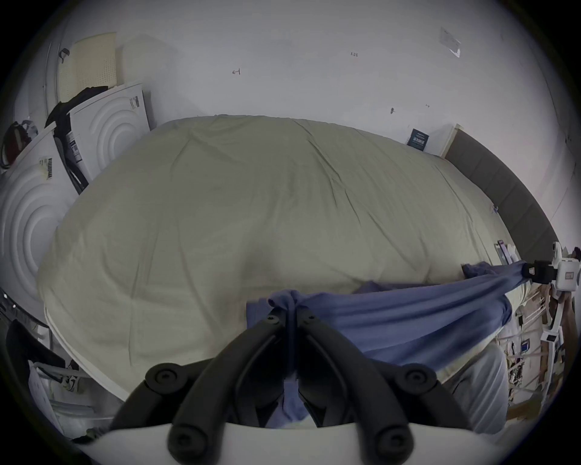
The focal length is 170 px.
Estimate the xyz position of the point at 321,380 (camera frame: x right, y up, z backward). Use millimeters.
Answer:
(14, -69, -61)

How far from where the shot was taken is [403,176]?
0.496 m

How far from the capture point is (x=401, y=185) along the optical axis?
0.446 meters

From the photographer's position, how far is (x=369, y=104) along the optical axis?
806 mm

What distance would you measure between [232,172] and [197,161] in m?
0.129

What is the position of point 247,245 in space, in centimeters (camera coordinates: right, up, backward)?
(-6.7, -1.9, -25.9)

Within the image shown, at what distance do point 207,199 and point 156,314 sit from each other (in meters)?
0.228

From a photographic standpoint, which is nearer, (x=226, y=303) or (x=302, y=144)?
(x=226, y=303)

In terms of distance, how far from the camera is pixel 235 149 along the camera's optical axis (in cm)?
45.9

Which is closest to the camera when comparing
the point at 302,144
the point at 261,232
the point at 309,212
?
the point at 261,232

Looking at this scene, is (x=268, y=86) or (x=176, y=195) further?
(x=268, y=86)

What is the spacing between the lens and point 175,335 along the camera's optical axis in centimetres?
15.9

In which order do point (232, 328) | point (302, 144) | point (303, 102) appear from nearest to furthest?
point (232, 328) → point (302, 144) → point (303, 102)

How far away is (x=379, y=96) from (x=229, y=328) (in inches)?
50.88

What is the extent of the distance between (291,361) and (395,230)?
1.084ft

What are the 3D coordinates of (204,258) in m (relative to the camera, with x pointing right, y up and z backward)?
(-0.129, -0.037, -0.236)

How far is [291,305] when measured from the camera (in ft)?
0.357

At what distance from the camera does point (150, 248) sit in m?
0.230

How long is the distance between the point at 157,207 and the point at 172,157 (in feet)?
0.784

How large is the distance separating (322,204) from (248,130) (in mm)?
484

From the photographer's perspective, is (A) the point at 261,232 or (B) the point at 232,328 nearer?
(B) the point at 232,328

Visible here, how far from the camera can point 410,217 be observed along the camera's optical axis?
0.353 metres

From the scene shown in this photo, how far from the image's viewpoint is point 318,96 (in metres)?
0.798
